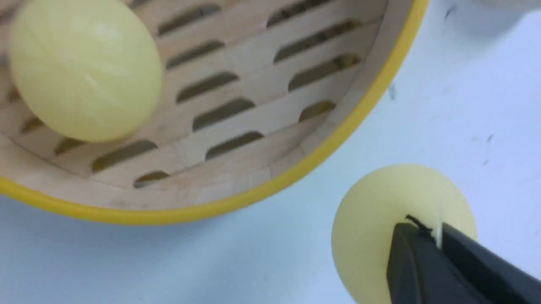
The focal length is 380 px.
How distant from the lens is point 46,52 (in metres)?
0.132

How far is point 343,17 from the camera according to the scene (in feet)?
0.537

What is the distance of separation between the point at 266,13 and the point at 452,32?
100 millimetres

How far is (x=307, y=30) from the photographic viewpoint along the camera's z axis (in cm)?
16.5

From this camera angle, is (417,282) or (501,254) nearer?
(417,282)

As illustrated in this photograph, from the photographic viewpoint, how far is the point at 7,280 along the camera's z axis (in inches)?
8.64

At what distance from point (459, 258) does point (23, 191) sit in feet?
0.491

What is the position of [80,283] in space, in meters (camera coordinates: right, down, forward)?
(-0.111, 0.074, 0.222)

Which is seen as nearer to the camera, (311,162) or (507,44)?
(311,162)

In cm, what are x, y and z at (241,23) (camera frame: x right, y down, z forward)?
(-1.3, -5.8, 16.6)

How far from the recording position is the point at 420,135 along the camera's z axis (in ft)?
0.687

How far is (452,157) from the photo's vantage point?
0.213 m

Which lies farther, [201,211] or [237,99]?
[237,99]

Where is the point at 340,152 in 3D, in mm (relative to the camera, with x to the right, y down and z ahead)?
(37, -2, 210)

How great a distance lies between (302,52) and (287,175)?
57mm

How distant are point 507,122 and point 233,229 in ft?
0.533

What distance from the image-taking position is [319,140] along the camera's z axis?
0.152 meters

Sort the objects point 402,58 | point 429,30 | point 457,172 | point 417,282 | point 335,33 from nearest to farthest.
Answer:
point 417,282, point 402,58, point 335,33, point 429,30, point 457,172

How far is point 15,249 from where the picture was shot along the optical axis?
21.5 cm

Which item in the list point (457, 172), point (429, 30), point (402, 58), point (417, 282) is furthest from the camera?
point (457, 172)

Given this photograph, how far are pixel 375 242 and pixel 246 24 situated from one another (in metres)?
0.105

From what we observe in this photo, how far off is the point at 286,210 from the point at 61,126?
0.396 ft

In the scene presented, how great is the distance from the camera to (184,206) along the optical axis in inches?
5.99
